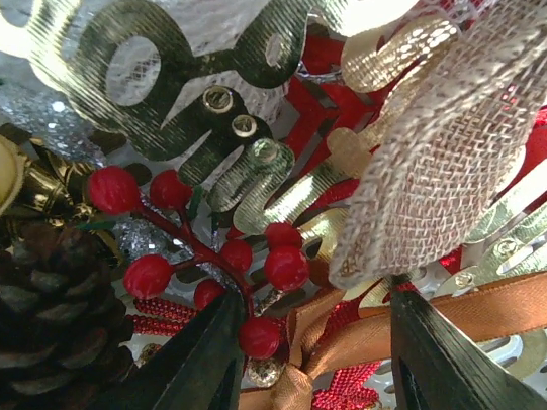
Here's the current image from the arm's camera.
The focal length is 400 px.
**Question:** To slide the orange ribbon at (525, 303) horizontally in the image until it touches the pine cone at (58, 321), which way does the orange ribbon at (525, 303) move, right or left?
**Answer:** left

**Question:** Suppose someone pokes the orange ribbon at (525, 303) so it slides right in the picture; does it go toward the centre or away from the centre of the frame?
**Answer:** away from the centre

